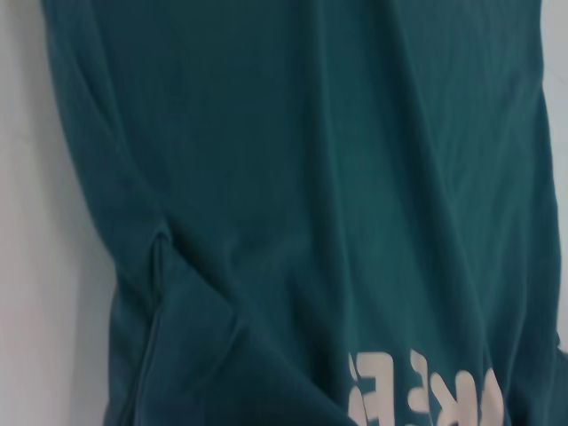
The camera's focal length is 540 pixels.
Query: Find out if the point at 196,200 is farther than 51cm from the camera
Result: no
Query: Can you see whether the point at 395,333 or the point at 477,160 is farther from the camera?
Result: point at 477,160
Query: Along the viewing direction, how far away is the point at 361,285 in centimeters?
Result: 30.3
